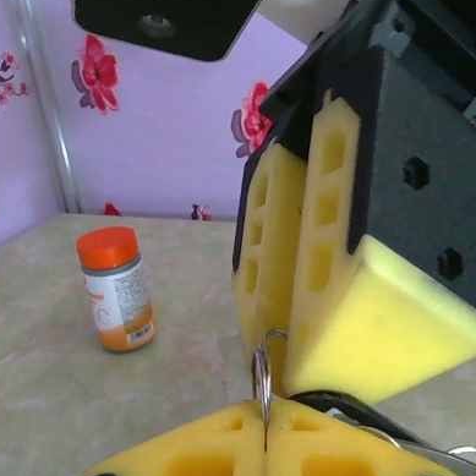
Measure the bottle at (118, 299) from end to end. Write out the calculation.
Physical span ≈ 11.3 cm
Opposite edges: (103, 229), (130, 350)
Span in pixels = √((130 − 103)² + (350 − 229)²) = 124 px
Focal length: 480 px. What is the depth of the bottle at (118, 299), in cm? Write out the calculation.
Depth = focal length × physical span / span in pixels = 480 × 11.3 / 124 = 43.7 cm
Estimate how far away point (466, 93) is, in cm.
10.6
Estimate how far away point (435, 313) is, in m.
0.085
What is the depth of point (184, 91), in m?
0.719
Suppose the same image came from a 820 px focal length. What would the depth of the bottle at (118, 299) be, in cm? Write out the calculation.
Depth = focal length × physical span / span in pixels = 820 × 11.3 / 124 = 74.7 cm
